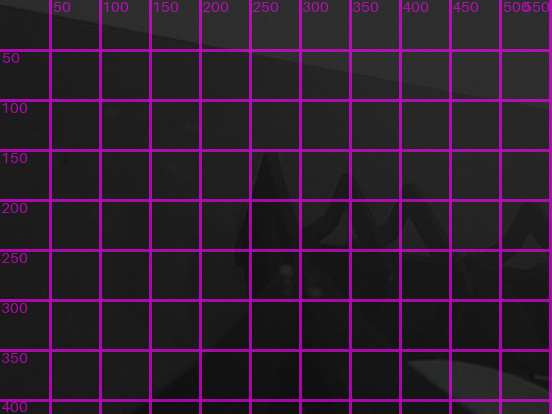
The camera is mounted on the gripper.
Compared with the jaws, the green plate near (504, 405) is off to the right.
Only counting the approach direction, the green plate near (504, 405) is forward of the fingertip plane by 21.7 centimeters.
